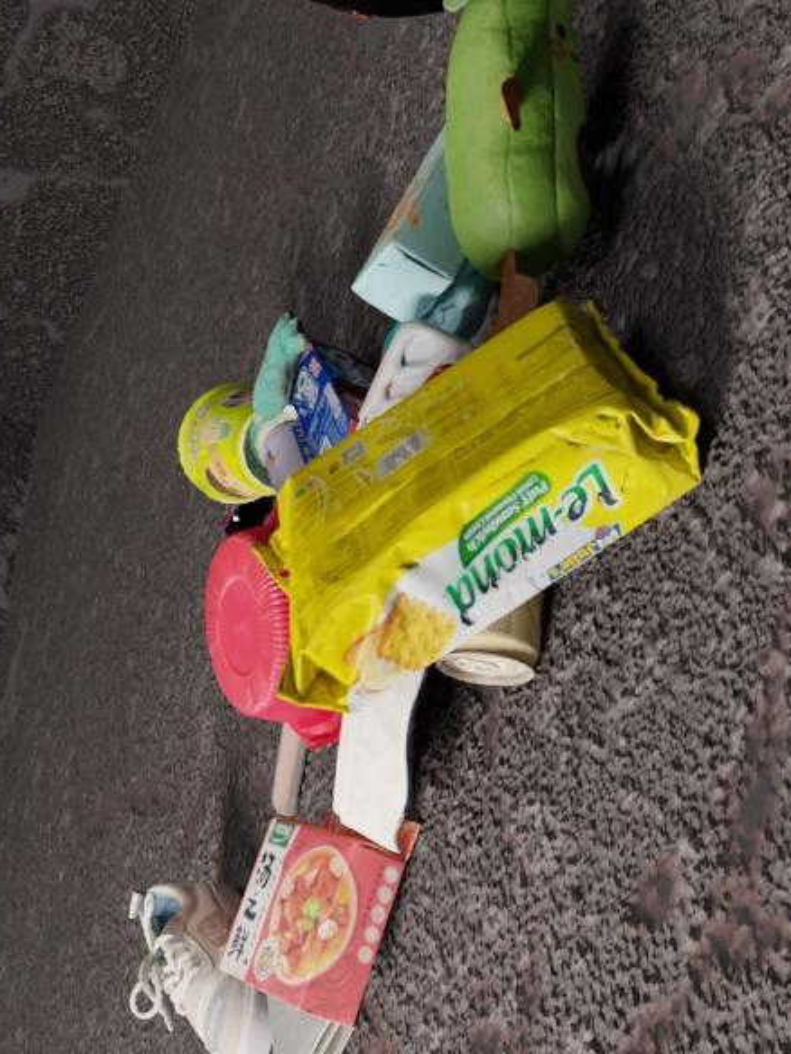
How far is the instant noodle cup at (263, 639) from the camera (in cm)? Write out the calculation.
Opposite edges: (238, 506), (312, 748)
Real span ≈ 18.7 cm
Span in pixels = √((312 − 238)² + (748 − 506)²) = 253 px
Focal length ≈ 1660 px
Depth = focal length × real span ÷ span in pixels = 1660 × 18.7 ÷ 253 = 122.7 cm
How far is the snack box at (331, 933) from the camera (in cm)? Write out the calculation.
Opposite edges: (406, 822), (339, 1024)
Real span ≈ 13.4 cm
Span in pixels = √((406 − 339)² + (1024 − 822)²) = 213 px
Depth = focal length × real span ÷ span in pixels = 1660 × 13.4 ÷ 213 = 104.4 cm
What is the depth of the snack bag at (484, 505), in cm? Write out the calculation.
Opposite edges: (279, 689), (697, 414)
Real span ≈ 26.1 cm
Span in pixels = √((697 − 279)² + (689 − 414)²) = 500 px
Depth = focal length × real span ÷ span in pixels = 1660 × 26.1 ÷ 500 = 86.7 cm
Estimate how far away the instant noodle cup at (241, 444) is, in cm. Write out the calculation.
Opposite edges: (177, 456), (304, 456)
Real span ≈ 11.4 cm
Span in pixels = 304 − 177 = 127 px
Depth = focal length × real span ÷ span in pixels = 1660 × 11.4 ÷ 127 = 149.0 cm
